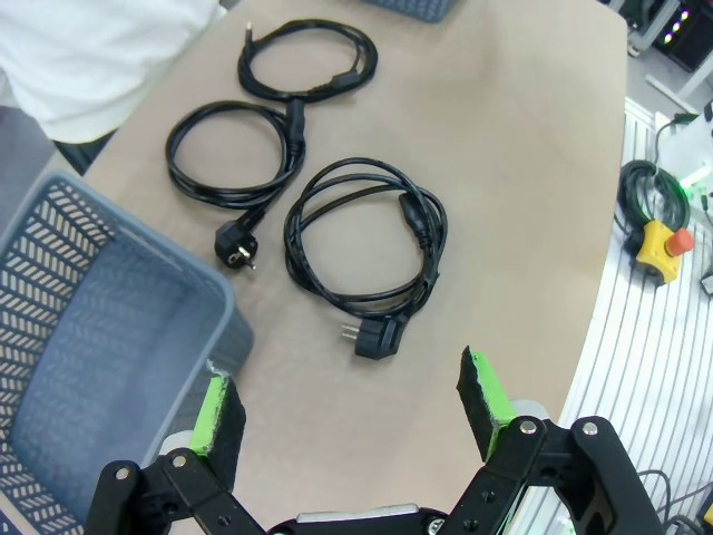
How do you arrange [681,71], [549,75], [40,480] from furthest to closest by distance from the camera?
[681,71] > [549,75] > [40,480]

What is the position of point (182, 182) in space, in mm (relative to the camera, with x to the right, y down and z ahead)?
(-186, -96, 392)

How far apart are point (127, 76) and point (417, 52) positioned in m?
0.386

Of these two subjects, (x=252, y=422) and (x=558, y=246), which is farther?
(x=558, y=246)

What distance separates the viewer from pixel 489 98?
463mm

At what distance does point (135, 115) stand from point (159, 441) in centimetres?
40.8

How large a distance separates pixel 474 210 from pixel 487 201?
0.020 metres

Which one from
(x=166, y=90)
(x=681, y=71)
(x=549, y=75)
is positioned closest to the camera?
(x=166, y=90)

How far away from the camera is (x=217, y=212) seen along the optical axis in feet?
1.306

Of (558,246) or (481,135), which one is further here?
(481,135)

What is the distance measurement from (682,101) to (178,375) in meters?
2.571

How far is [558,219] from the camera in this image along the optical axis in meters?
0.416

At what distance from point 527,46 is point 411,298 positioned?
1.453 feet

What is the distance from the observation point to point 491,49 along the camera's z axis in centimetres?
49.5

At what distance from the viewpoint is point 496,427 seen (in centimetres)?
10.1

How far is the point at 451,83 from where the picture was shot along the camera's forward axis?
467 mm

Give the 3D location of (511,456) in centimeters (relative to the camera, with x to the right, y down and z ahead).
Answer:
(3.6, 4.3, 8.5)

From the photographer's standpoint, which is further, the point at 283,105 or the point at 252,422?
the point at 283,105

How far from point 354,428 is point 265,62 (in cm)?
44.2

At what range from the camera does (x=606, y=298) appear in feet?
1.800

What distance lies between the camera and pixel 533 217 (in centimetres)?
41.4

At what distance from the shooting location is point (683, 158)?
1.891ft

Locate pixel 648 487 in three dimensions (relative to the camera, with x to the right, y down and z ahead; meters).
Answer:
(0.459, 0.338, 0.454)
